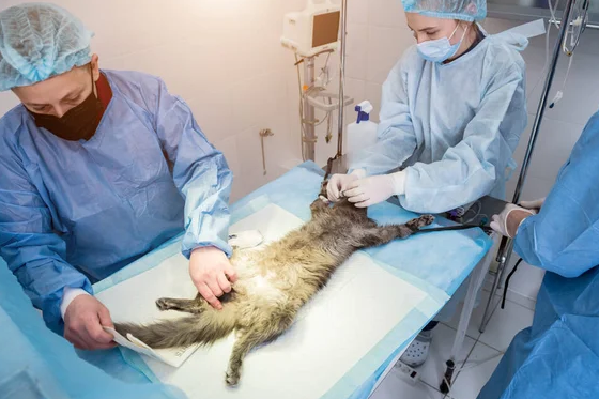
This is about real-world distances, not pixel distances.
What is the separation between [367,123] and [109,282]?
4.58ft

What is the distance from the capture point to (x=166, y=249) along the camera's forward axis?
163cm

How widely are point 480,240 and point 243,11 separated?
7.71 feet

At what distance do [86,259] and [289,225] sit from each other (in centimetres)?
85

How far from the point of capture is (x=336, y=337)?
1241 millimetres

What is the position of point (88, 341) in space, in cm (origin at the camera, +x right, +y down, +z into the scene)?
(-61, 41, 120)

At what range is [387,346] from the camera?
121 cm

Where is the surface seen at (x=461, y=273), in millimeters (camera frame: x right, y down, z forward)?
(577, 263, 1450)

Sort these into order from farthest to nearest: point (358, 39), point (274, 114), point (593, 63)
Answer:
point (274, 114), point (358, 39), point (593, 63)

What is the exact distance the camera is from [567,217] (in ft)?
3.66

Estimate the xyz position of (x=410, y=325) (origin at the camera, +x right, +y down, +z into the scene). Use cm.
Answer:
(34, 39, 126)

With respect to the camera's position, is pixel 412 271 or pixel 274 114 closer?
pixel 412 271

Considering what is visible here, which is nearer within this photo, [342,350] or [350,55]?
[342,350]

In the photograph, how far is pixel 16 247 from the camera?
1.39 meters

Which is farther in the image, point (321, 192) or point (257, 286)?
point (321, 192)

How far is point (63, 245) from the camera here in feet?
4.96

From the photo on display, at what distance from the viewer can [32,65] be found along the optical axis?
1274 millimetres

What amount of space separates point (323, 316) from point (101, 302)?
0.75m

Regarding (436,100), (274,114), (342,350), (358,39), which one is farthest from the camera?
(274,114)

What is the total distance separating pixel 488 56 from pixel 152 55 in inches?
76.1

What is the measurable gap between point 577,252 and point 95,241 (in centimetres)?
165

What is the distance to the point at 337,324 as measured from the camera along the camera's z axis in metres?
1.28

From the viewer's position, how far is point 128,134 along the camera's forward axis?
1.58 metres
